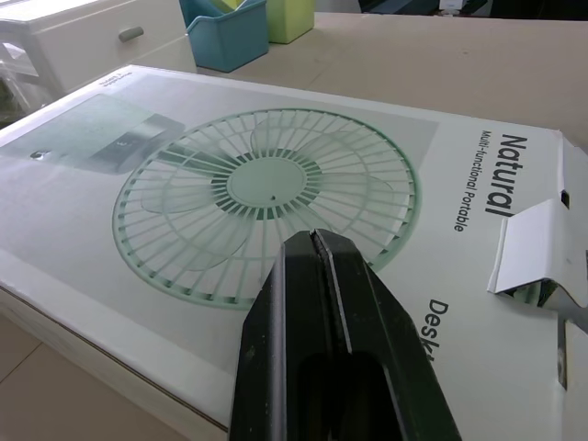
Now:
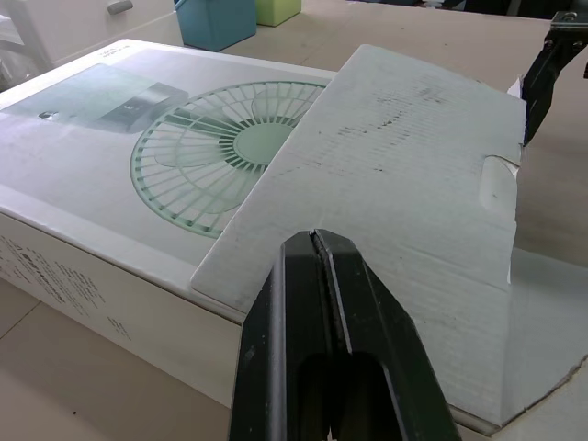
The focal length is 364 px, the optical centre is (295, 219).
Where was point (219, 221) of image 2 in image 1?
[201, 281]
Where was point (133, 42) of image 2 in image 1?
[136, 69]
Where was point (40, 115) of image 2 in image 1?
[32, 155]
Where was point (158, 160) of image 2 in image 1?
[144, 205]
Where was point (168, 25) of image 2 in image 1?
[180, 48]
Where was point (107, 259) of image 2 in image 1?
[73, 330]
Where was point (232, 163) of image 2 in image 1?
[224, 207]
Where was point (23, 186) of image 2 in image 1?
out of view
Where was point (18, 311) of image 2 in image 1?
[12, 359]
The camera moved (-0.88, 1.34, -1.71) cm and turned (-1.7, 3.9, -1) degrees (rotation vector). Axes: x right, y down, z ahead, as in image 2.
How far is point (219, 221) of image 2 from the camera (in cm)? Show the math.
Match in image 1: (201, 281)
Lens distortion: small
Without the rotation = (201, 281) rotated by (1.7, -3.9, 1) degrees = (174, 269)
Shift in y = 269 - 221 = 48 px
Pixels from centre = 269 - 219 = 50 px
Depth = (focal length * move down - pixels from centre * move ahead) / shift = (364 * 1.34 - 50 * (-1.71)) / 48 = (487.76 - (-85.5)) / 48 = 573.26 / 48 = 11.9 cm
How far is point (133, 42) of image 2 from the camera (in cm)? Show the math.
Match in image 1: (136, 69)
Lens distortion: small
Without the rotation = (136, 69) rotated by (1.7, -3.9, 1) degrees = (106, 48)
Shift in x = 106 - 133 = -27 px
Pixels from centre = 106 - 295 = -189 px
Depth = (focal length * move right - pixels from centre * move ahead) / shift = (364 * (-0.88) - (-189) * (-1.71)) / (-27) = (-320.32 - 323.19) / (-27) = -643.51 / (-27) = 23.8 cm
